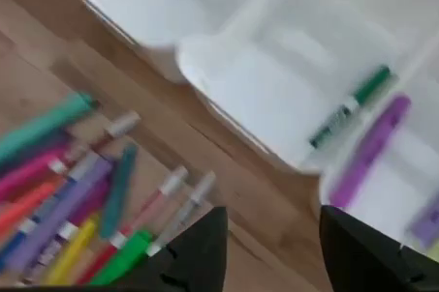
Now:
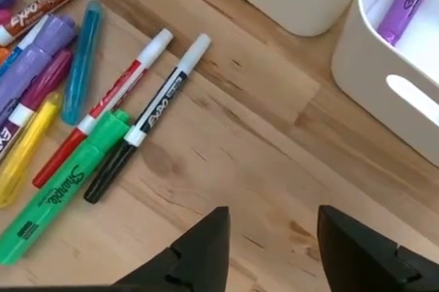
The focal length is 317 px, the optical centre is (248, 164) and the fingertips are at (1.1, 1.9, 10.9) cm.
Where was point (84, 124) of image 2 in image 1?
[116, 239]
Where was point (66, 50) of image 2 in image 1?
[107, 181]
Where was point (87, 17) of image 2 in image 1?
[124, 157]
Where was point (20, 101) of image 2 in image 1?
[69, 219]
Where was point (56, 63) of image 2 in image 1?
[98, 190]
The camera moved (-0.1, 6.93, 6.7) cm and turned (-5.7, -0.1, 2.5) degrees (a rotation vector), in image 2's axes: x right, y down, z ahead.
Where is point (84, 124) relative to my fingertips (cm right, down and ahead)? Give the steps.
Match in image 1: (116, 239)
Lens distortion: small
Without the rotation = (116, 239) rotated by (5.7, 0.1, -2.5) degrees = (122, 212)
Shift in y = 212 - 124 = 88 px
Pixels from centre = 212 - 164 = 48 px
Depth = (focal length * move down - pixels from centre * move ahead) / shift = (317 * 6.93 - 48 * 6.7) / 88 = (2196.81 - 321.6) / 88 = 1875.21 / 88 = 21.3 cm
Right of the camera = (x - centre x) * depth / focal length = (84 - 248) * 21.3 / 317 = -11.0 cm
Down from the camera = (y - centre y) * depth / focal length = (124 - 164) * 21.3 / 317 = -2.7 cm
From the fingertips = (right, down, depth) - fingertips = (-11.0, -2.7, 21.3) - (1.1, 1.9, 10.9) = (-12.1, -4.6, 10.4) cm
If I closed now, would that point be between the fingertips? no
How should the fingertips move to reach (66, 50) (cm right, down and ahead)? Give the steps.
Match in image 1: (107, 181)
Lens distortion: small
Without the rotation = (107, 181) rotated by (5.7, 0.1, -2.5) degrees = (108, 156)
Shift in y = 156 - 50 = 106 px
Pixels from centre = 156 - 164 = -8 px
Depth = (focal length * move down - pixels from centre * move ahead) / shift = (317 * 6.93 - (-8) * 6.7) / 106 = (2196.81 - (-53.6)) / 106 = 2250.41 / 106 = 21.2 cm
Right of the camera = (x - centre x) * depth / focal length = (66 - 248) * 21.2 / 317 = -12.2 cm
Down from the camera = (y - centre y) * depth / focal length = (50 - 164) * 21.2 / 317 = -7.6 cm
From the fingertips = (right, down, depth) - fingertips = (-12.2, -7.6, 21.2) - (1.1, 1.9, 10.9) = (-13.3, -9.5, 10.3) cm
If I closed now, would that point be between the fingertips? no
